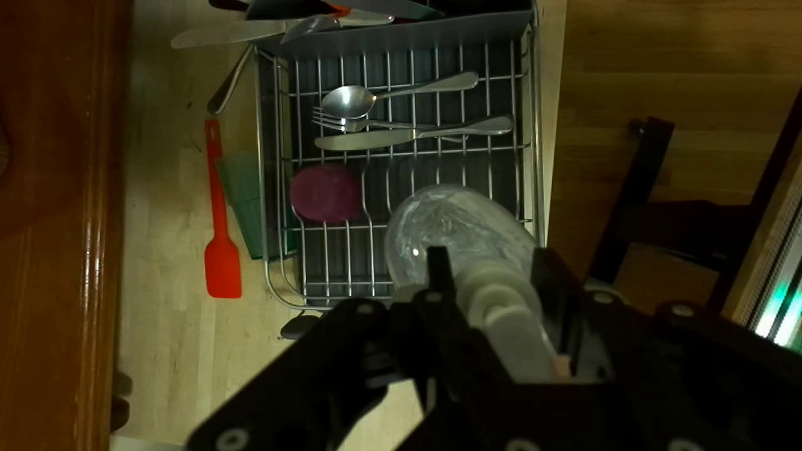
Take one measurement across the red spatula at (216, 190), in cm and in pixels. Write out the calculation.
True size: about 25.9 cm
Edges: (211, 120), (224, 297)
Apparent size = sqrt((224 - 211)^2 + (297 - 120)^2) = 177 px
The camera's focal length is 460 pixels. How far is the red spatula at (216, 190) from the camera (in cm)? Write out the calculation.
Distance = focal length * true size / apparent size = 460 * 25.9 / 177 = 67.3 cm
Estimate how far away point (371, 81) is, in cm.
57.8
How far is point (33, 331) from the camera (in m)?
0.55
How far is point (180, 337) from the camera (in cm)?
69.2
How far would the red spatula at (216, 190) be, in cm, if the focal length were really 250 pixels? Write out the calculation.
Distance = focal length * true size / apparent size = 250 * 25.9 / 177 = 36.6 cm
